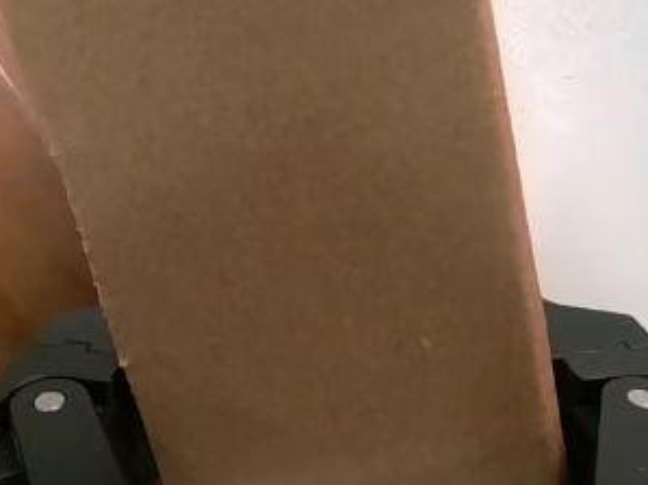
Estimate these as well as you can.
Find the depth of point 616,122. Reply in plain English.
The camera depth at point 616,122 is 391 millimeters.
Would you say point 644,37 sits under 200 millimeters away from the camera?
No
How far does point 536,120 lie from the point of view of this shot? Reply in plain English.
In this image, the depth of point 536,120 is roughly 385 millimeters.
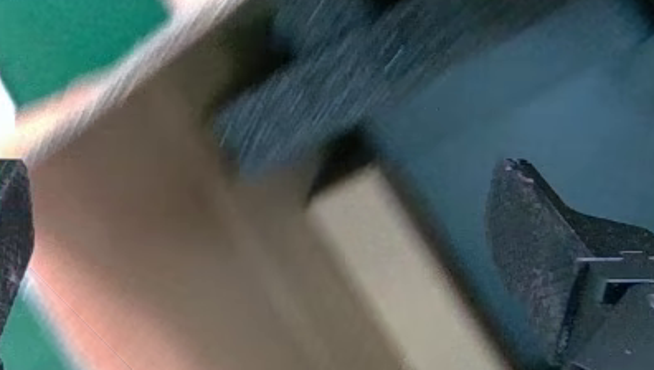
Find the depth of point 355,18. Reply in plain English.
The camera depth at point 355,18 is 339 millimeters.
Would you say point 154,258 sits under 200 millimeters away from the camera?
No
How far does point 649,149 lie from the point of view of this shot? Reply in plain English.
In this image, the depth of point 649,149 is roughly 413 millimeters.
